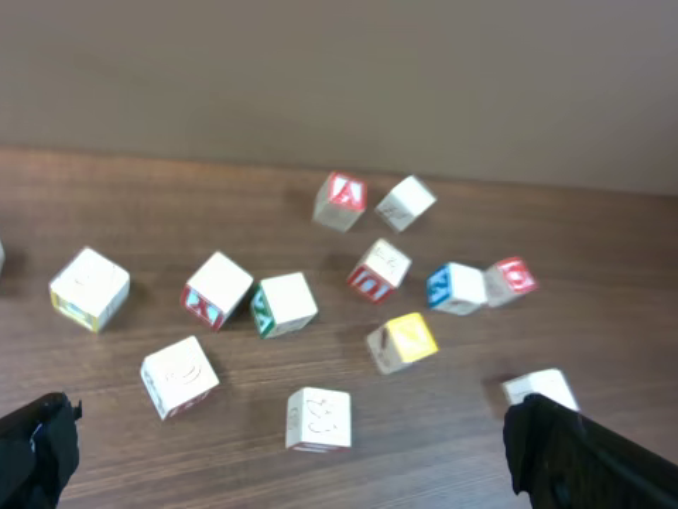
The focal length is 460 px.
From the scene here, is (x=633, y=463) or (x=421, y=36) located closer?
(x=633, y=463)

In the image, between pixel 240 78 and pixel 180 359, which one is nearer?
pixel 180 359

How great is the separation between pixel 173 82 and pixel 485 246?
303 mm

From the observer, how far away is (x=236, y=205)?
1.120 ft

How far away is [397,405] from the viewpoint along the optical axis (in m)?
0.316

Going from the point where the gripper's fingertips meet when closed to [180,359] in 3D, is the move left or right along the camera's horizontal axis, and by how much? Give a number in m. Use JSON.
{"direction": "left", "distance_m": 0.076}

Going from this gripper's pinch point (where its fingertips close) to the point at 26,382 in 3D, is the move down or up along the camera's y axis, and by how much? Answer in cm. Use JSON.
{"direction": "down", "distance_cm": 3.4}

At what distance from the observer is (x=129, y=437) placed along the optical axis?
23.7cm

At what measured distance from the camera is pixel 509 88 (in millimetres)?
374

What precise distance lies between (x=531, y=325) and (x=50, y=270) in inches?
14.74

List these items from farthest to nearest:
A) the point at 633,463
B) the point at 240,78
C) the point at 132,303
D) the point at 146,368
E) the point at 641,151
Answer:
the point at 641,151 > the point at 240,78 > the point at 132,303 > the point at 146,368 > the point at 633,463

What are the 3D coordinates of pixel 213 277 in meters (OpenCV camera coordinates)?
(-0.075, 0.014, 0.271)

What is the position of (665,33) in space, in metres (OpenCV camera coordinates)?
(0.244, -0.166, 0.363)

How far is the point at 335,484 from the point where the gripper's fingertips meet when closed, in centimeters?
20.5

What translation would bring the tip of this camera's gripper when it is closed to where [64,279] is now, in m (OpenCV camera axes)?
(-0.139, -0.021, 0.139)

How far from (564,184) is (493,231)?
0.512 feet

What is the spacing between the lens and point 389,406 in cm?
31.3

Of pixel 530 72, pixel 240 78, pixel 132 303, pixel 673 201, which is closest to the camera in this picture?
pixel 132 303

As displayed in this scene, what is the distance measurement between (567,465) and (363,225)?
309 millimetres

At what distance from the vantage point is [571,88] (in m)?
0.394

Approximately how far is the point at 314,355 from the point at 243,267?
78 millimetres

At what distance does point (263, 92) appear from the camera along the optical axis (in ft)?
1.017

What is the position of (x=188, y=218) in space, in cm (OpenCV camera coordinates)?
(-10.7, -2.6, 31.8)

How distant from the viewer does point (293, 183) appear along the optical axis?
0.376 metres

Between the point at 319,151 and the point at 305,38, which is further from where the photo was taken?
the point at 319,151

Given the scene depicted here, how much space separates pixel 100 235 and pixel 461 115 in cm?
29.4

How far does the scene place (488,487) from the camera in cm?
31.5
